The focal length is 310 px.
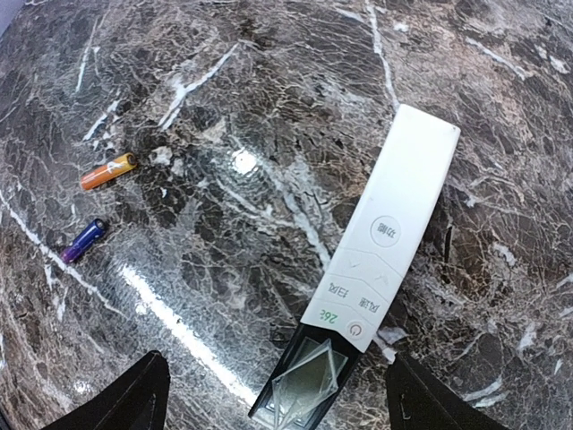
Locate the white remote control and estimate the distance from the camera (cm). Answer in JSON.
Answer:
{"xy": [387, 235], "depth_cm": 11.2}

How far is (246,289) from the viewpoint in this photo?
0.146m

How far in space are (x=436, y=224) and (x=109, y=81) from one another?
23.5cm

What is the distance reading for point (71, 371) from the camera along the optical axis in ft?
0.549

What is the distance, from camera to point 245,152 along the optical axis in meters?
0.157

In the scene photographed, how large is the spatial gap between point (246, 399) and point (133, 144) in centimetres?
16.3

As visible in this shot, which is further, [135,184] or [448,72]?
[135,184]

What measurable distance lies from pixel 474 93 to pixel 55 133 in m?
0.298

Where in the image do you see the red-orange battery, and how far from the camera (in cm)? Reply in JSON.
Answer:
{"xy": [108, 171], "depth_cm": 16.8}

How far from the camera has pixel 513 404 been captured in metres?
0.105

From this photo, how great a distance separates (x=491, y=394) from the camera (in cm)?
11.0

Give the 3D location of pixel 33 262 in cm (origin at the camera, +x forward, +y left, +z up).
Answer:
(18.9, 19.4, -3.7)

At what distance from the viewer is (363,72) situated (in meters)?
0.148

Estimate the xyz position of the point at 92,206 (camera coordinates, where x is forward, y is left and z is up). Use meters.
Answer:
(0.178, 0.123, 0.006)

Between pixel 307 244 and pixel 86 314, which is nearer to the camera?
pixel 307 244

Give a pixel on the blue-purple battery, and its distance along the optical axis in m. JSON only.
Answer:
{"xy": [83, 240], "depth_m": 0.166}

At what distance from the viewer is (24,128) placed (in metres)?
0.219

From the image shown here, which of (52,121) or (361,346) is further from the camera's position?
(52,121)

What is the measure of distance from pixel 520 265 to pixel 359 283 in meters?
0.088

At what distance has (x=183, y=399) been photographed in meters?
0.146
